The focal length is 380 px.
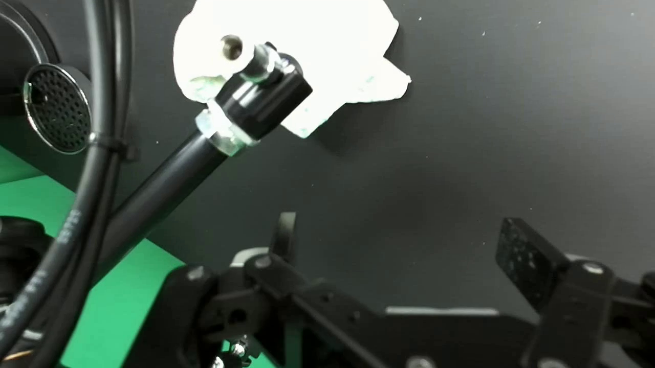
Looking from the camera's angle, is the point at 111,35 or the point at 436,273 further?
the point at 436,273

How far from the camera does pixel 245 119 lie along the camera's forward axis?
169 mm

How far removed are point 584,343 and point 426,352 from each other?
33 mm

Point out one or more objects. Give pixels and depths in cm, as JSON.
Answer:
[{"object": "cloth", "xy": [327, 51], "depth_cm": 29.7}, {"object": "stand", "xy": [169, 176], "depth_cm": 18.1}]

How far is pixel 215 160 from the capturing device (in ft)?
0.600

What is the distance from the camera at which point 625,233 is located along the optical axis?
28.2 centimetres

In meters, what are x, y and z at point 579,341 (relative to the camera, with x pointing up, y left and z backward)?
(-0.032, -0.051, -0.077)

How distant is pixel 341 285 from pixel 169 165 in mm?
246

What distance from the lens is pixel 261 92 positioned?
0.539ft

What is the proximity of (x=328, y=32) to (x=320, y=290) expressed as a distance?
0.247m

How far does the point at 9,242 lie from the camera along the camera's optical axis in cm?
21.8

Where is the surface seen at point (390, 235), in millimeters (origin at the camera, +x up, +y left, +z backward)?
(-46, -56, -345)

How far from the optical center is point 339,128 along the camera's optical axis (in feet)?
1.066

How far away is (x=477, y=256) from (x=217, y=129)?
251 mm

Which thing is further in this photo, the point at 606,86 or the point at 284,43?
the point at 284,43

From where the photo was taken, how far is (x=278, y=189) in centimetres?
36.7

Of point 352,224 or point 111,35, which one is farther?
point 352,224

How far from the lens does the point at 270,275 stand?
109mm
